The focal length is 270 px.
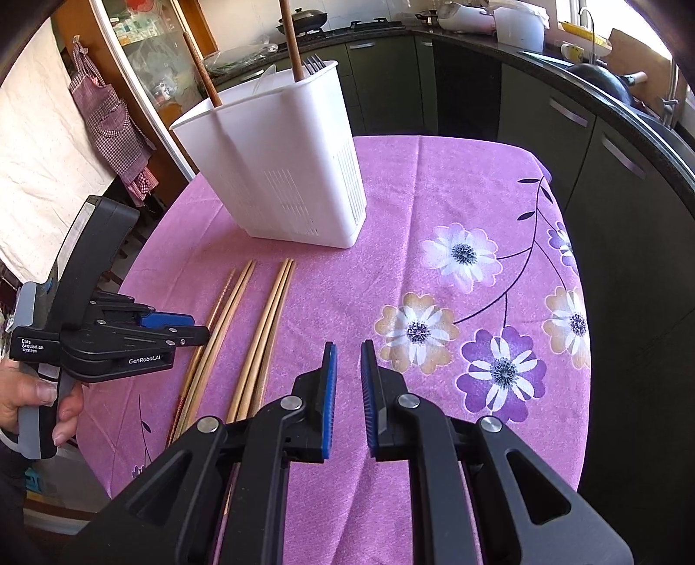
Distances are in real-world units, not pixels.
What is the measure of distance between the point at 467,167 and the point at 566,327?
0.217 m

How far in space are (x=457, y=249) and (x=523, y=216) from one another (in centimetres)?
9.3

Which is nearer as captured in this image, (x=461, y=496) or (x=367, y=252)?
(x=461, y=496)

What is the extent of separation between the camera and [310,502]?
5.60 inches

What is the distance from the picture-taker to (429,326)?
0.194 metres

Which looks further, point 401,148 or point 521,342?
point 401,148

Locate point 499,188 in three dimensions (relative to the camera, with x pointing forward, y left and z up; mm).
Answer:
(252, -174, 111)

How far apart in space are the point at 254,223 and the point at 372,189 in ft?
0.446

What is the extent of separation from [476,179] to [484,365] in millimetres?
212

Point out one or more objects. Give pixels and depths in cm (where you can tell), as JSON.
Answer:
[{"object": "round table", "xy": [435, 209], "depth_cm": 25.4}, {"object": "holder", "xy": [282, 165], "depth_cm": 17.4}, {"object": "hanging apron", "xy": [109, 117]}]

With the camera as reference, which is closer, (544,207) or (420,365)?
(420,365)

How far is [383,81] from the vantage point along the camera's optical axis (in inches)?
49.31

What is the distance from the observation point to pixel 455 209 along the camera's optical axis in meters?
0.248

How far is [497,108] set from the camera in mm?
642

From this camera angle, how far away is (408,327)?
196 millimetres

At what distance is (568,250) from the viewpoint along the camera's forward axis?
0.634 feet

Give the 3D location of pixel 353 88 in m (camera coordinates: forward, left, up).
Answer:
(1.289, -0.053, 1.195)

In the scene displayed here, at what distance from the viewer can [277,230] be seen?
0.258m
